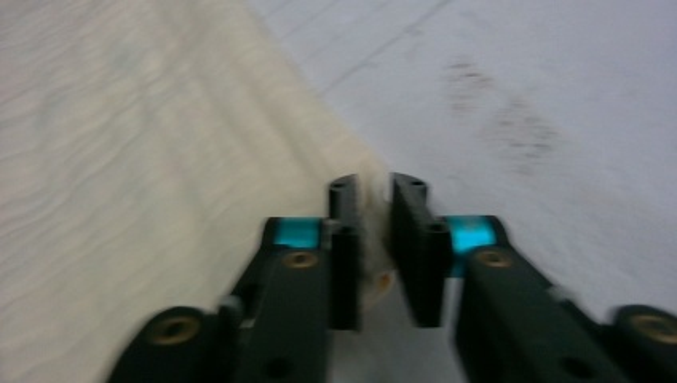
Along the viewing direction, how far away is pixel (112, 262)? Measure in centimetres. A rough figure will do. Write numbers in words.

Thirteen centimetres.

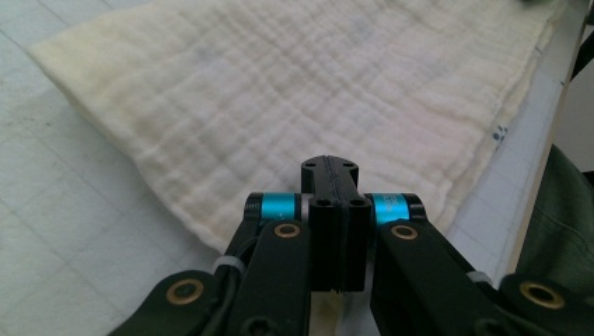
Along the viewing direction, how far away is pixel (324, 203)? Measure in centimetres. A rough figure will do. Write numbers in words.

Eight centimetres.

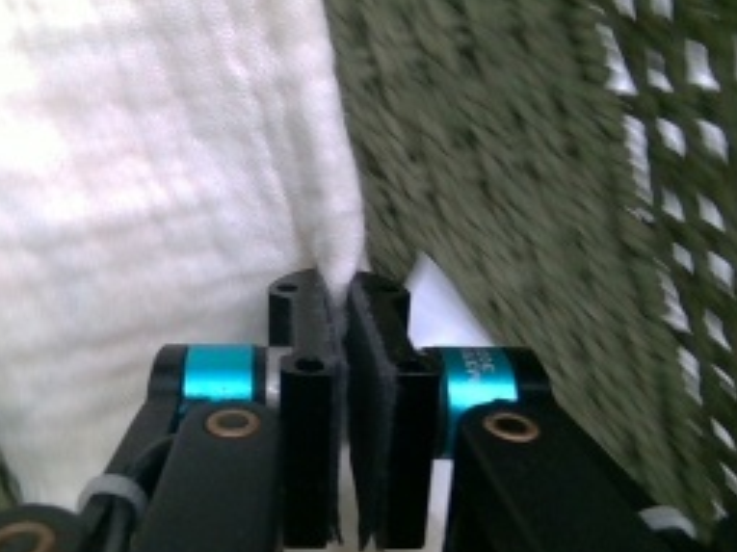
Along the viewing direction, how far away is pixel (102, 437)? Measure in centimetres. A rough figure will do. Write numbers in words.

Ten centimetres.

